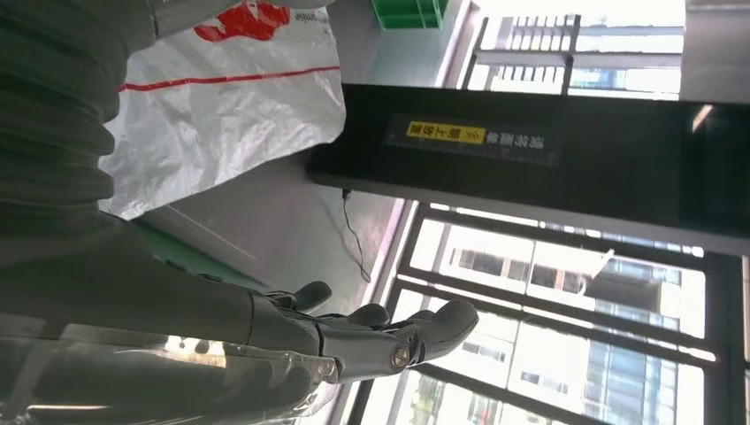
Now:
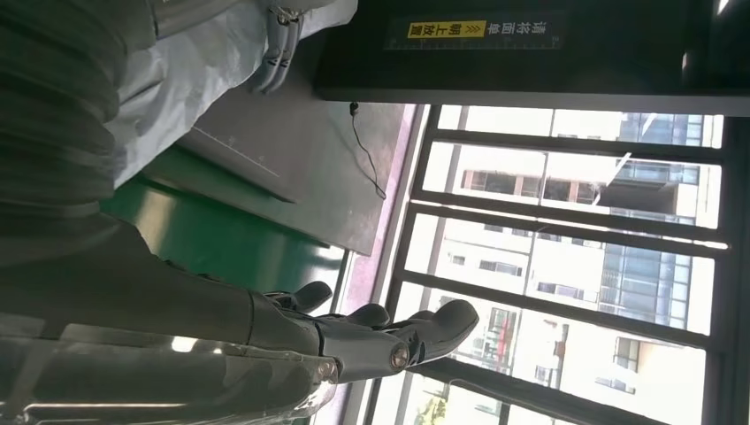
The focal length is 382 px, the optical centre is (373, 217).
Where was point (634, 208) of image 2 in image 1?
[619, 302]
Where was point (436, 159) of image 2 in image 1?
[426, 236]
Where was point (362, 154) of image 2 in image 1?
[350, 236]
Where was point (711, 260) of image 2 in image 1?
[699, 370]
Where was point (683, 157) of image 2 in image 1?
[665, 262]
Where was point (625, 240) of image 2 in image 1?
[610, 339]
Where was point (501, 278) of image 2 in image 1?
[483, 362]
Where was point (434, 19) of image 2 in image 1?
[435, 120]
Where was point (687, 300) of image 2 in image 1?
[675, 407]
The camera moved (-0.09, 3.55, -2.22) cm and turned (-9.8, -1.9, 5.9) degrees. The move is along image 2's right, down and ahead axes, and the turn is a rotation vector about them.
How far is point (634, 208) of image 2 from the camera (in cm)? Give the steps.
In image 1: (619, 302)
Lens distortion: small
Without the rotation = (619, 302) rotated by (9.8, 1.9, -5.9) degrees = (637, 210)
Disparity in x = 637 - 634 = 3 px, too small to triangulate
Depth: about 209.5 cm
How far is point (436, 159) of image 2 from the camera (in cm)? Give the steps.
In image 1: (426, 236)
Lens distortion: small
Without the rotation = (426, 236) rotated by (9.8, 1.9, -5.9) degrees = (438, 164)
Disparity in y = 164 - 159 = 5 px, too small to triangulate
Depth: about 266.5 cm
